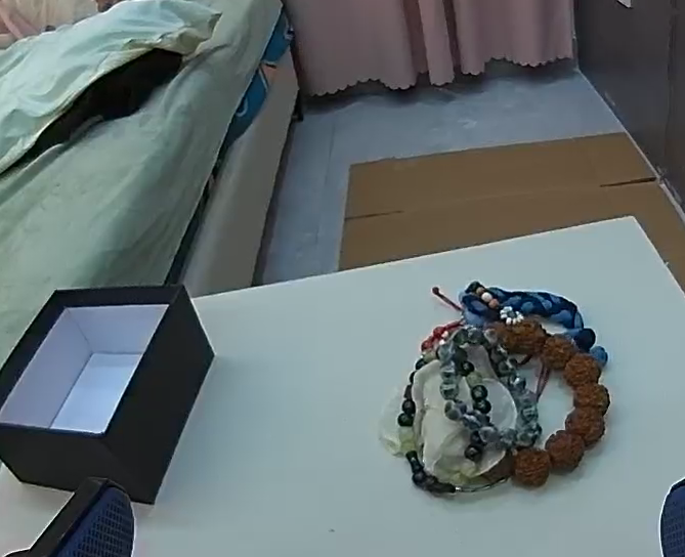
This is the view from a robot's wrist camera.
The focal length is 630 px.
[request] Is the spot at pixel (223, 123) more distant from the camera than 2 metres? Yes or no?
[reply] No
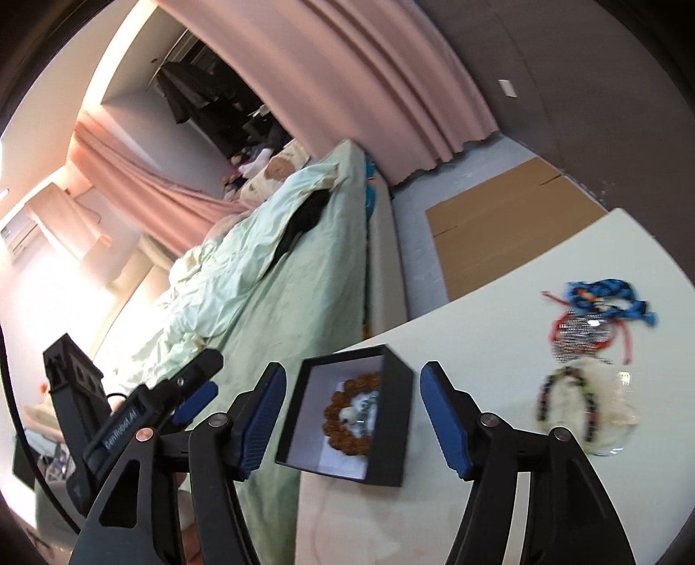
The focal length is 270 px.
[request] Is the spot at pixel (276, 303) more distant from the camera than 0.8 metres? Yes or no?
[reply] No
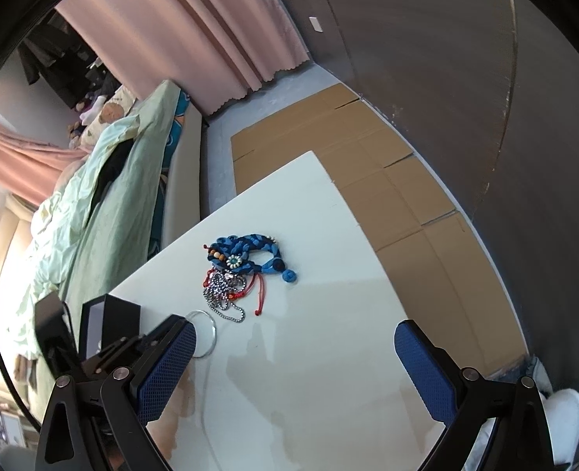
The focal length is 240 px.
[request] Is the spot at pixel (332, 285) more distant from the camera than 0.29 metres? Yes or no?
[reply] No
